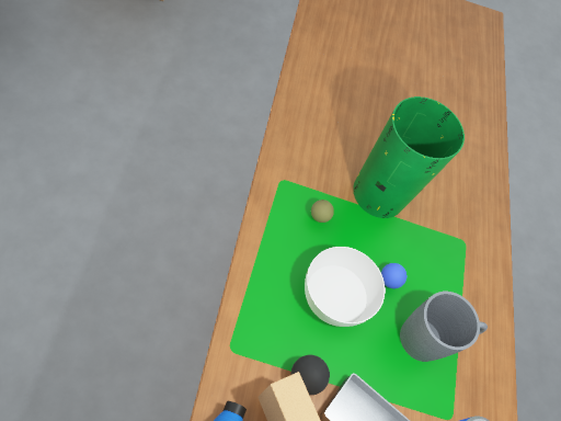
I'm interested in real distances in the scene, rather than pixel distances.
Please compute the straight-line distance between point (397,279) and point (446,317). approx. 97 mm
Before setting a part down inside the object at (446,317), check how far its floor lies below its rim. approx. 103 mm
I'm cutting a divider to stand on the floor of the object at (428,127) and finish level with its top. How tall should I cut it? approx. 199 mm
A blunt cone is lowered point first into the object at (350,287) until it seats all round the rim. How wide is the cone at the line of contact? approx. 125 mm
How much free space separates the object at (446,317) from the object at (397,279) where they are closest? approx. 47 mm
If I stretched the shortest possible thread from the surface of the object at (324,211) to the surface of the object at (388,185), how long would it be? approx. 62 mm
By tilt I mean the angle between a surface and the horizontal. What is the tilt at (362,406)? approx. 0 deg
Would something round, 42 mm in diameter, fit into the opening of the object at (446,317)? yes
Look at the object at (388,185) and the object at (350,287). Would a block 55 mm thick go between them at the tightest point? yes
